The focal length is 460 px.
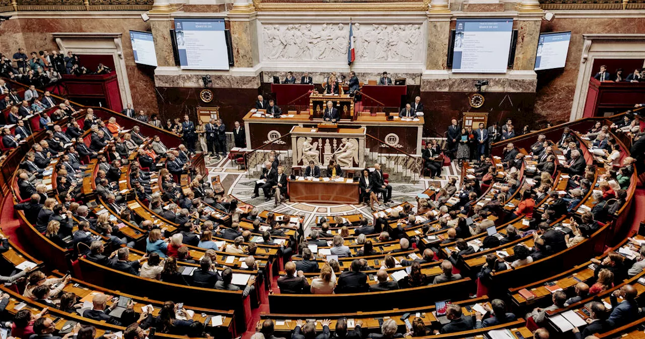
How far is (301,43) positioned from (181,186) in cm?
818

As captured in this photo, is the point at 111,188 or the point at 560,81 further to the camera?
the point at 560,81

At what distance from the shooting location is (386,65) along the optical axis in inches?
719

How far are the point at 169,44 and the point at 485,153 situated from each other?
12.7 meters

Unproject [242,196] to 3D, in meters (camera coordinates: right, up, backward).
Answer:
(-2.52, -0.86, -14.55)

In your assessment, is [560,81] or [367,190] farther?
[560,81]

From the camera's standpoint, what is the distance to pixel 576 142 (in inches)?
532

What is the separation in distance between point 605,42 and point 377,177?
10402 mm

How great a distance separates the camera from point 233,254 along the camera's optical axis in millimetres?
8758

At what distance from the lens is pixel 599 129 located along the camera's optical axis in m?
14.2

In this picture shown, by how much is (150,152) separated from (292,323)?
9.98m

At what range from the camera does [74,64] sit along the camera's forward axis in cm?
1916

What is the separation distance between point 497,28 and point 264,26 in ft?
28.6

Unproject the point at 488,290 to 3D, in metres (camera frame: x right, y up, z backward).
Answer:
(2.68, -1.96, -7.51)

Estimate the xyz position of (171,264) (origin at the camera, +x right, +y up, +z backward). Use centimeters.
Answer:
(-238, -148, -730)

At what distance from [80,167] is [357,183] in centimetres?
775

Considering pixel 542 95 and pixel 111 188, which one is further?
pixel 542 95

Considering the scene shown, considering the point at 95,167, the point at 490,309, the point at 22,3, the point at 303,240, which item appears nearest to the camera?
the point at 490,309

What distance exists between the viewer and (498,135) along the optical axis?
1658 centimetres

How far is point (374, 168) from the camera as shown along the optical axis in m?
14.0

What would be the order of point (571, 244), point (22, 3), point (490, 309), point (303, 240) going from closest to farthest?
point (490, 309) < point (571, 244) < point (303, 240) < point (22, 3)

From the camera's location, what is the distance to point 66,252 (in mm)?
8016

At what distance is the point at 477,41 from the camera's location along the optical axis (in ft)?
54.5
